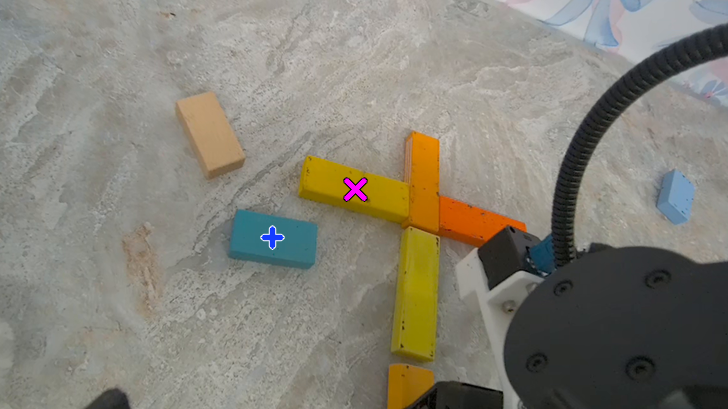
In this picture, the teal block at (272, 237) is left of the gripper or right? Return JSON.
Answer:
{"estimate": "left"}
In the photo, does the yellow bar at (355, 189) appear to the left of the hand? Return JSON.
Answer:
{"estimate": false}
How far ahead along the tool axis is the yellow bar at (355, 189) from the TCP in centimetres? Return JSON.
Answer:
{"estimate_cm": 23}
